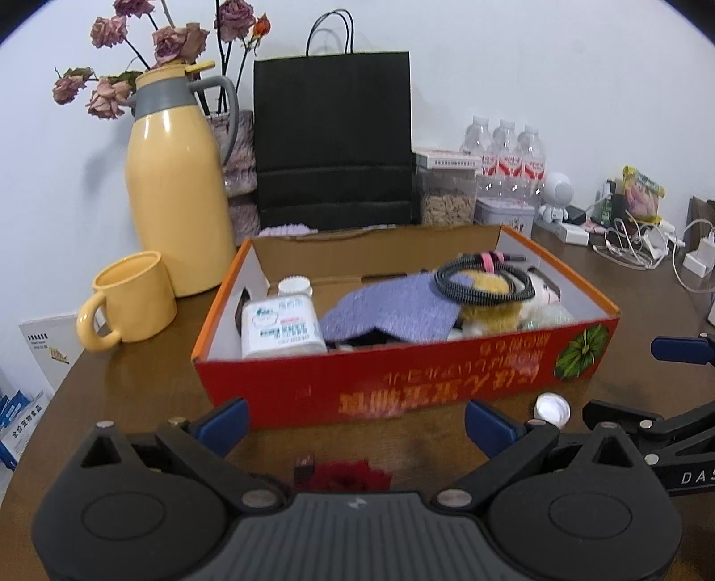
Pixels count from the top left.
Query: Depth reading at the white pill bottle at <281, 323>? Tell me briefly.
Result: The white pill bottle at <281, 323> has a depth from the camera of 0.252 m.
Query: What's the depth of the spot at <304, 48> in this frame? Tell me briefly.
Result: The distance between the lens and the spot at <304, 48> is 0.451 m.
Query: For this image, determine the depth of the spot at <416, 342>. Tell me briefly.
Result: The spot at <416, 342> lies at roughly 0.234 m from the camera.
